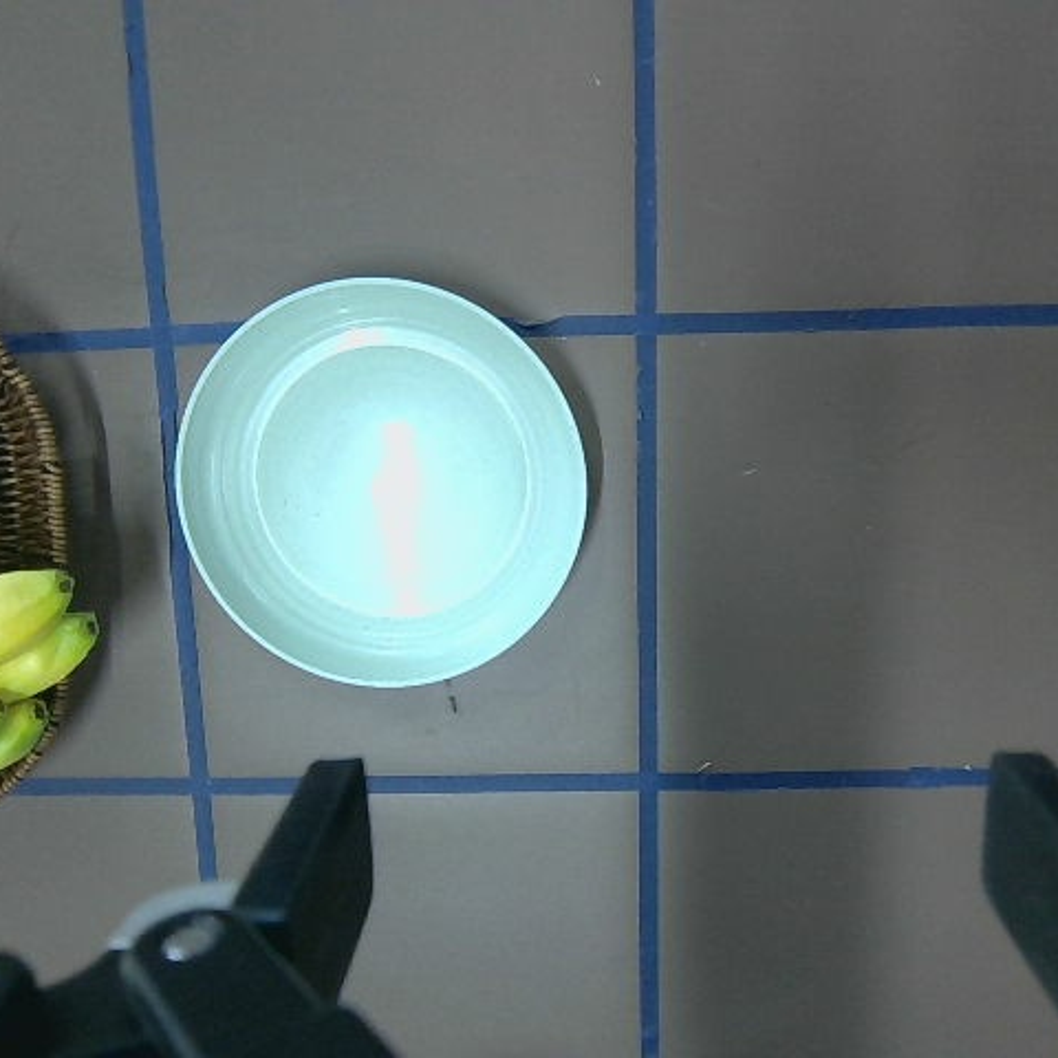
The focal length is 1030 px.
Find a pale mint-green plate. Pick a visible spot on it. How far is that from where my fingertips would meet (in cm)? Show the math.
Where the fingertips would meet: pixel (676, 775), depth ≈ 15.9 cm
Pale mint-green plate: pixel (380, 472), depth ≈ 50.9 cm
Forward = object depth − fingertip depth = 50.9 − 15.9 = 35.0 cm
Right of the fingertips ≈ -12.1 cm
Down from the fingertips ≈ -6.5 cm
Total distance = √(forward² + right² + down²) = √(35.0² + (-12.1)² + (-6.5)²) = 37.6 cm
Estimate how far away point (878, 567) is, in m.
0.518
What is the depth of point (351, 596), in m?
0.519
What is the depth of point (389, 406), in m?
0.503
